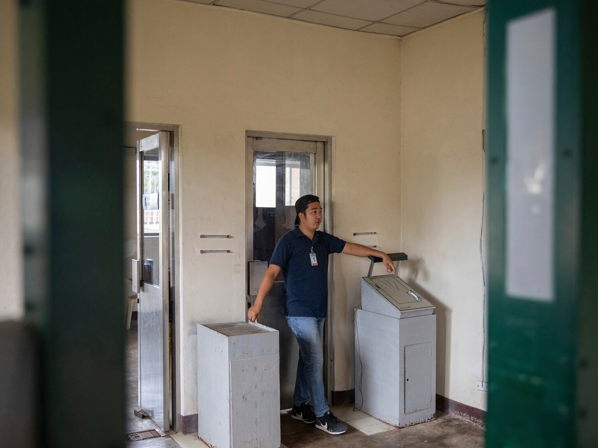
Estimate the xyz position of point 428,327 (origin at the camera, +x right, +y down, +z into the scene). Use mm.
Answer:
(949, 761, 4179)

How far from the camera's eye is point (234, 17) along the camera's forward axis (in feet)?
13.4

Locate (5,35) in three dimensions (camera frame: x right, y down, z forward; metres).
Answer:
(-1.73, -1.11, 3.39)

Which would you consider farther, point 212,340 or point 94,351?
point 212,340

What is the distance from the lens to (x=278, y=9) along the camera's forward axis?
4.07 metres

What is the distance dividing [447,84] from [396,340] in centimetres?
197

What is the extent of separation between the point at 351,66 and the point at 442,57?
72cm

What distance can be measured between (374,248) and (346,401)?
1264 mm

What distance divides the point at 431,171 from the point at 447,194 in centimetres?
25

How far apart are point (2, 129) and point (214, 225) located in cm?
142

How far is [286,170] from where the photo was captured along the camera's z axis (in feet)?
14.6

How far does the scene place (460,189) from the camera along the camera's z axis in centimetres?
428

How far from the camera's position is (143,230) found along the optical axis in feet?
14.2

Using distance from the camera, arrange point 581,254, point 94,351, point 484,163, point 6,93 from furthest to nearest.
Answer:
1. point 484,163
2. point 6,93
3. point 581,254
4. point 94,351

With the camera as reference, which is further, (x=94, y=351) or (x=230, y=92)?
(x=230, y=92)

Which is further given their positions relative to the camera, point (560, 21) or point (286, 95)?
point (286, 95)

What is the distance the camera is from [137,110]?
12.3 feet

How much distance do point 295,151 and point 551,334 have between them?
12.7 feet

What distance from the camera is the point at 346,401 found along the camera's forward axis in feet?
15.2

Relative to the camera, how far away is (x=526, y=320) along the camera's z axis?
68cm

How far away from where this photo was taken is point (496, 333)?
712 mm

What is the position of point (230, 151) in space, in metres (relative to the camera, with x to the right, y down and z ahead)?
(-0.49, -0.52, 4.08)

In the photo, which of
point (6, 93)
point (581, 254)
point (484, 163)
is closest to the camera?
point (581, 254)
